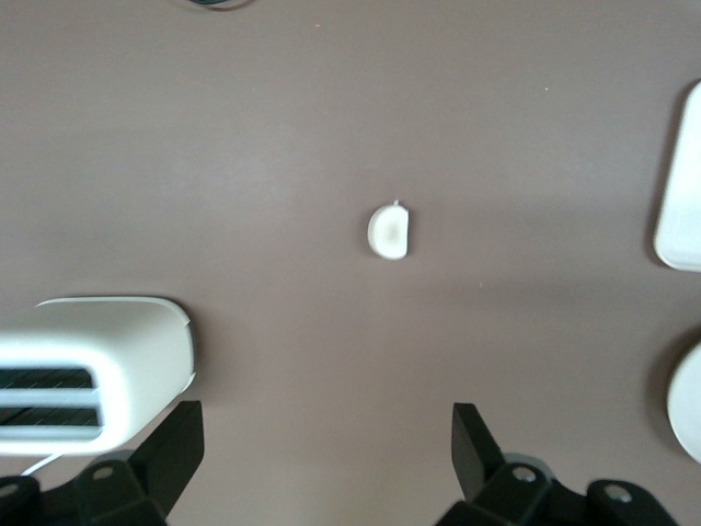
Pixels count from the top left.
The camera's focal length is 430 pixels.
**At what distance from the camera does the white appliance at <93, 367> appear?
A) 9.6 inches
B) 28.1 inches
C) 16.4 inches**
C

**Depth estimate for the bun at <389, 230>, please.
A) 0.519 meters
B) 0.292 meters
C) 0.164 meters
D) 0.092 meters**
A

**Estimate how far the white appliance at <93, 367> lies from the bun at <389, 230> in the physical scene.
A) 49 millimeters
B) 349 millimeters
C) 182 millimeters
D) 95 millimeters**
B

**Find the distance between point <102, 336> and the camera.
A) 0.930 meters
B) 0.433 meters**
B

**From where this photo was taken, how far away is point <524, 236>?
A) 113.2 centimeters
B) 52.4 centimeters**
B

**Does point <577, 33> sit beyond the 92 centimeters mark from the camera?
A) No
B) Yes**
A

